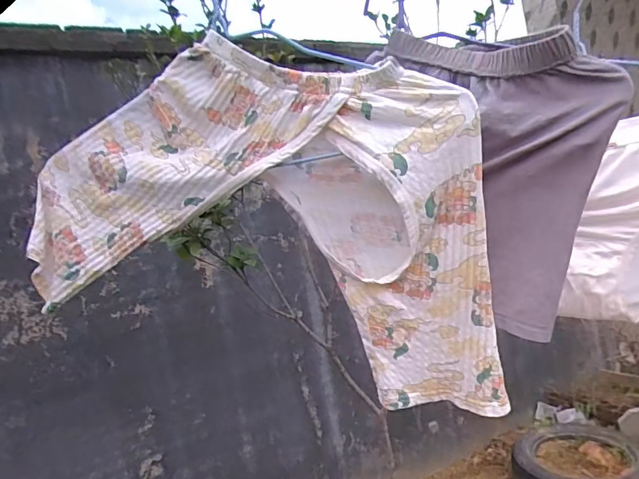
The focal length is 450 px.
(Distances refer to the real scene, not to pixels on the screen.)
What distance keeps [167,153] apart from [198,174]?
0.057 meters

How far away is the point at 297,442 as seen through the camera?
2.504 meters

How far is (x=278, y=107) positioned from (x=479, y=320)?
0.268m

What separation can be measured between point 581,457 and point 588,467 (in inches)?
2.81

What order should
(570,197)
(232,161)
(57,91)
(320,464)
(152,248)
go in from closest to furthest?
(570,197) → (232,161) → (57,91) → (152,248) → (320,464)

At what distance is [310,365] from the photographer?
255.7cm

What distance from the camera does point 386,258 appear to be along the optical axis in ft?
1.416

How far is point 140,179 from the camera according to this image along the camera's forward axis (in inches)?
17.18

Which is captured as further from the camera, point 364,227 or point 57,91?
point 57,91

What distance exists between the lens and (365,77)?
38.4cm

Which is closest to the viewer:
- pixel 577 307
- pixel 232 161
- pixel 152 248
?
pixel 232 161

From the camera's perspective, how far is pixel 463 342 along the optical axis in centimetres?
42.2

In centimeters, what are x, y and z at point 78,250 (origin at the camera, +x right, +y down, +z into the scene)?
(-25.4, 1.2, 47.3)

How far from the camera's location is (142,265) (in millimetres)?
2273

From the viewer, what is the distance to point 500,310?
0.415 m

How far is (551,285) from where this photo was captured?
1.271 feet

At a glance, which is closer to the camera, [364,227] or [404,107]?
[404,107]

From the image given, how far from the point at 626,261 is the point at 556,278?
195mm

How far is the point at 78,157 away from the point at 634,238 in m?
0.617

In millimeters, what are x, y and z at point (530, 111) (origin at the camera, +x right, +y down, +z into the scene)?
(181, -110, 381)

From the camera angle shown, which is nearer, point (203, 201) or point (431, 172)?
point (431, 172)

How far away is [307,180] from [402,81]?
0.125 m

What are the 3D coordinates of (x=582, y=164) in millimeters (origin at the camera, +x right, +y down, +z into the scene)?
(214, -61, 363)
